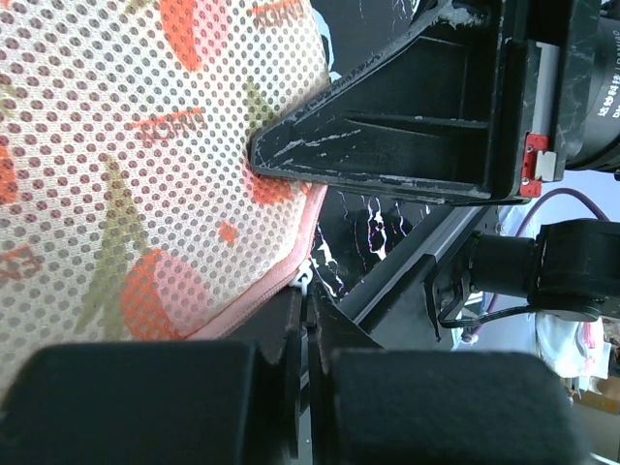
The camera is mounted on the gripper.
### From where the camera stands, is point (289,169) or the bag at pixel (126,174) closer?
the bag at pixel (126,174)

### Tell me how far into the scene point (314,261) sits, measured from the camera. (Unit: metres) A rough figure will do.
approx. 0.24 metres

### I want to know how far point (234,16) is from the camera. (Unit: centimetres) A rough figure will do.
approx. 11 centimetres

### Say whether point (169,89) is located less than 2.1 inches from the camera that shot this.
no

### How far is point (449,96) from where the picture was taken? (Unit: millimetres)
approx. 136 millimetres

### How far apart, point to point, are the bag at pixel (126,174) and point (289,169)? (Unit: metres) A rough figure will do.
approx. 0.05 metres

